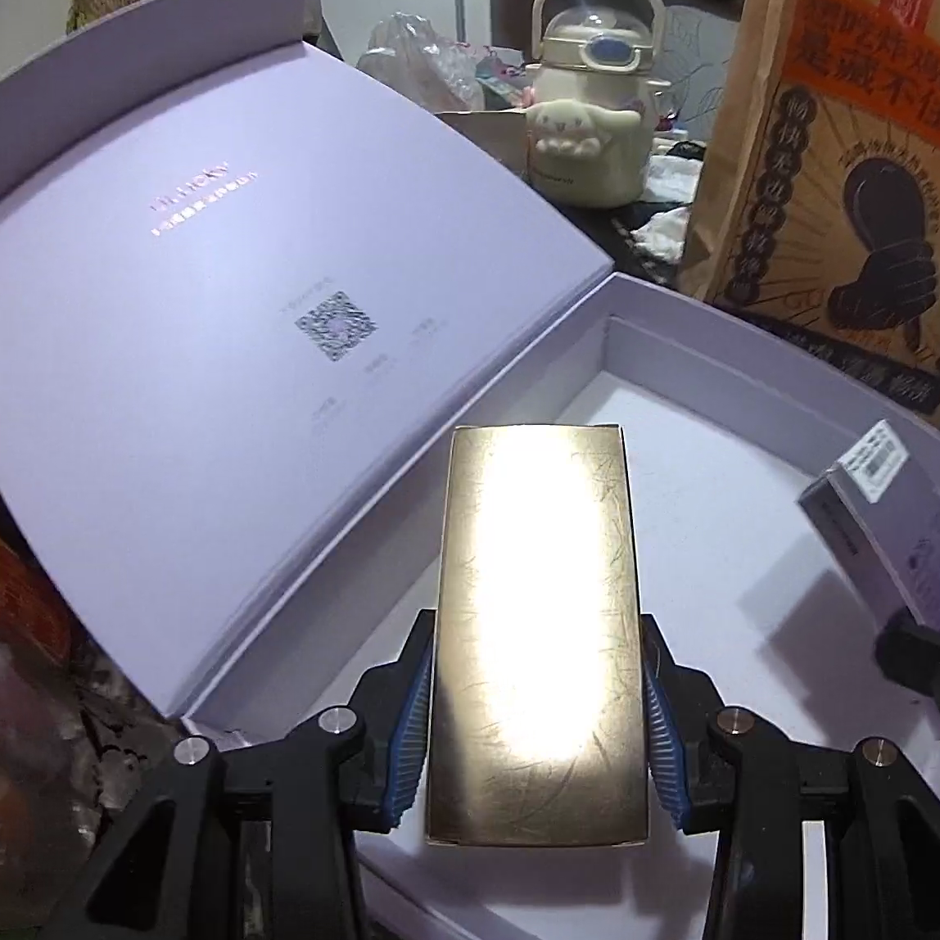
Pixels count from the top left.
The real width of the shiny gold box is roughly 4.2 cm.
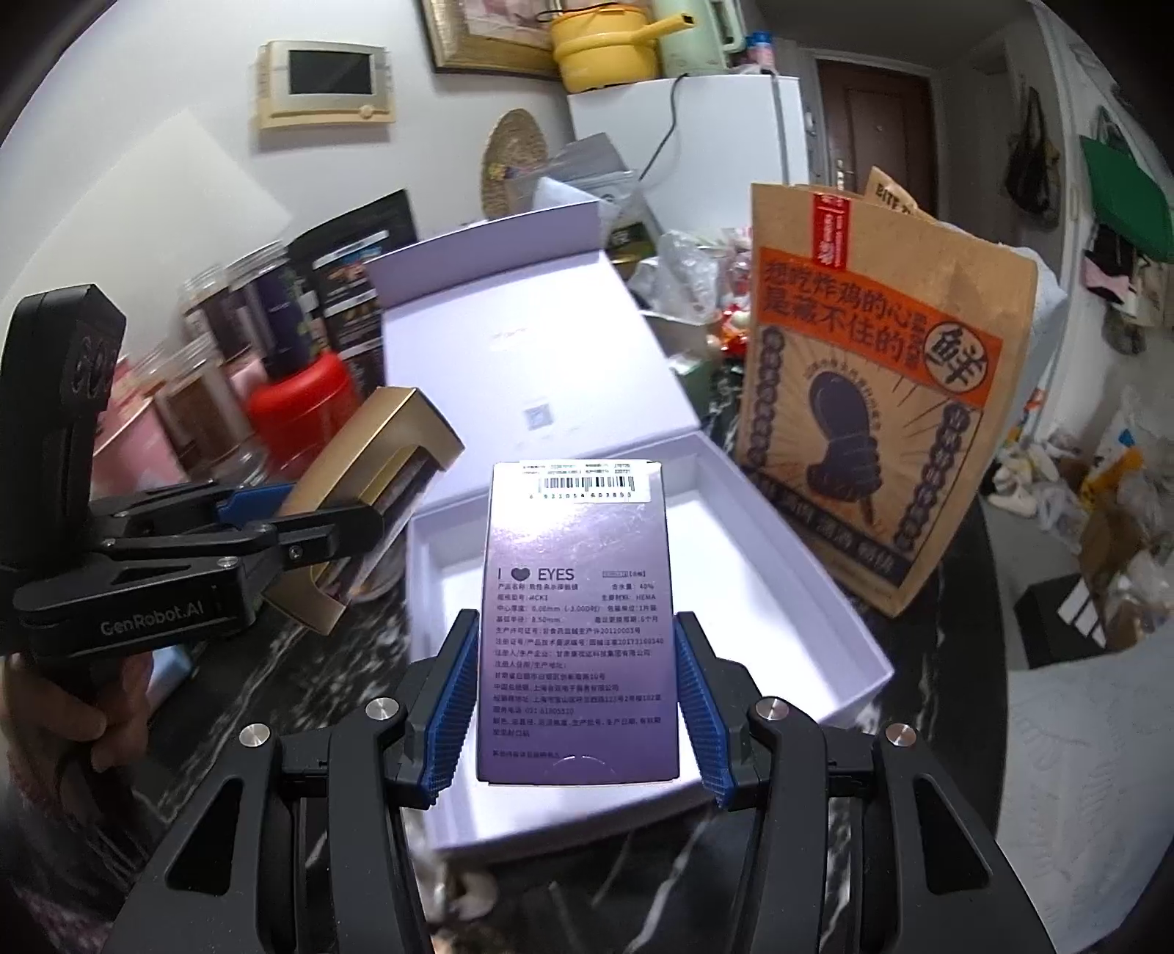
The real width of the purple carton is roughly 4.9 cm.
